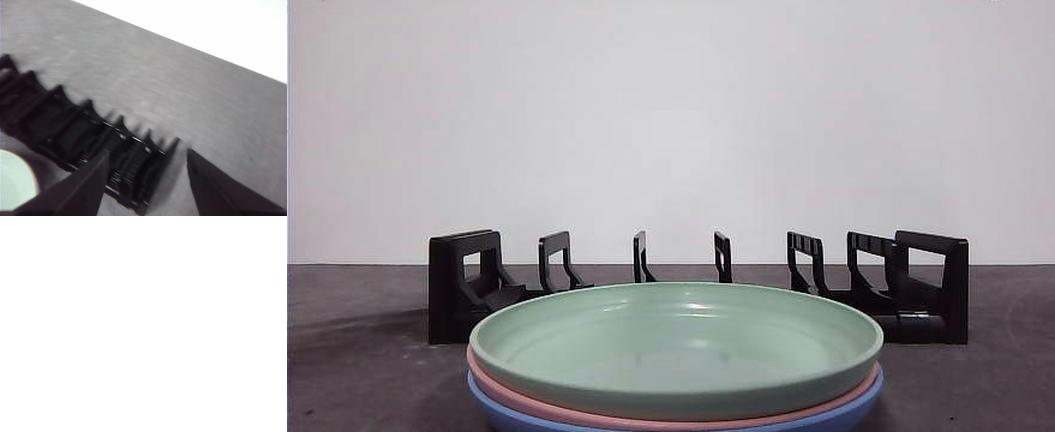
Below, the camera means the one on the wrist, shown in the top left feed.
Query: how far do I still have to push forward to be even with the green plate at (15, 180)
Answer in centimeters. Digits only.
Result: 16.7
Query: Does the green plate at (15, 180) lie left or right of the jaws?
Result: left
